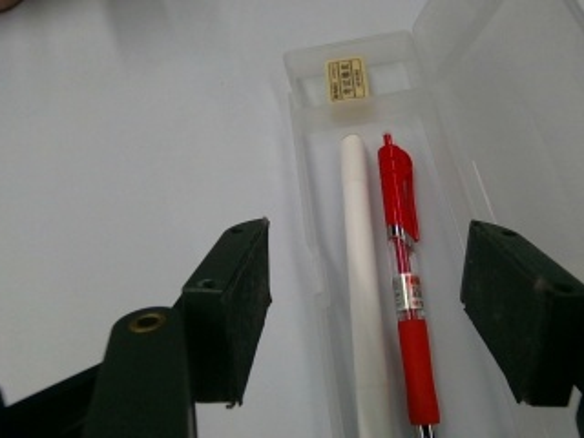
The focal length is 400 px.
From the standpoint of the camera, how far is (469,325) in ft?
0.531

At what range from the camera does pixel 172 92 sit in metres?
0.251

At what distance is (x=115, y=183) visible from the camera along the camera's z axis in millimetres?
229

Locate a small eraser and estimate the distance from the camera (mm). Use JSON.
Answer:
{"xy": [347, 79], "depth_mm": 212}

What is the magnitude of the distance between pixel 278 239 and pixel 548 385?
0.457 ft

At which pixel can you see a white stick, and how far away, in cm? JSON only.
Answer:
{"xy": [356, 265], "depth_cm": 17.9}

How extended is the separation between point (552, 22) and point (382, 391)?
23.0 centimetres

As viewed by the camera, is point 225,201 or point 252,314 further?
point 225,201

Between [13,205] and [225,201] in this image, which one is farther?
[13,205]

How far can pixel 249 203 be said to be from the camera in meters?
0.207

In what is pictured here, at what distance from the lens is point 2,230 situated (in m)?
0.230

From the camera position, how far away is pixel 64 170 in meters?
0.240

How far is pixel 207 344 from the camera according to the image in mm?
73

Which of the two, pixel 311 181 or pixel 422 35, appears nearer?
pixel 311 181

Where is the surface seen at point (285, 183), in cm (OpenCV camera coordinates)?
(-0.3, -1.9, 20.9)

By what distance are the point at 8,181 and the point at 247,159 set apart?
0.142m

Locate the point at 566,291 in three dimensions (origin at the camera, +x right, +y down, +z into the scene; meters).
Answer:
(0.049, 0.013, 0.066)

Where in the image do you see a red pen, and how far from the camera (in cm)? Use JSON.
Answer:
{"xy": [407, 274], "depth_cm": 16.5}

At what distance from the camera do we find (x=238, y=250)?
8.6 cm

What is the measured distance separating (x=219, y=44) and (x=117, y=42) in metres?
0.074
